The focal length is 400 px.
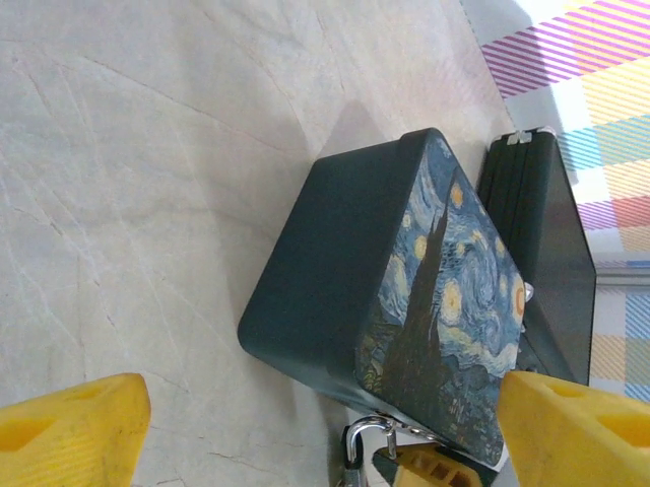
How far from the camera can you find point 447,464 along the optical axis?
0.215 m

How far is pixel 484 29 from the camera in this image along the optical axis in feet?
1.515

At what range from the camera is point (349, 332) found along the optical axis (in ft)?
0.494

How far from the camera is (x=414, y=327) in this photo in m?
0.173

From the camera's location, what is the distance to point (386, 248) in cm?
16.2

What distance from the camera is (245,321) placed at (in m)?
0.193

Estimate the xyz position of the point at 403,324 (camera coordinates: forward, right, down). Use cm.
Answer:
(16.6, 3.5, 3.3)

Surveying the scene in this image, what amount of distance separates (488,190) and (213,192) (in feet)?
1.039

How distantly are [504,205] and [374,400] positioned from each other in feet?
0.967

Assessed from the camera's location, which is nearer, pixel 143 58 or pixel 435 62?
pixel 143 58

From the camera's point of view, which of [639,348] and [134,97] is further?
[639,348]

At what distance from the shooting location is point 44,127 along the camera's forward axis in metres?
0.138

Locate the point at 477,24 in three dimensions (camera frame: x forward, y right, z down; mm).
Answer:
(459, 185, -256)

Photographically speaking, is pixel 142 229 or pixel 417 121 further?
pixel 417 121

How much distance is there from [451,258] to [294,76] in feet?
0.440

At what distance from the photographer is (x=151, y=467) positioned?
0.161 meters

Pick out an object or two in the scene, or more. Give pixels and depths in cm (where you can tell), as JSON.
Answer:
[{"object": "tin", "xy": [407, 304], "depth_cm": 16.9}, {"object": "shackle", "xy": [364, 438]}]

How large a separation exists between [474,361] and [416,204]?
0.102 metres
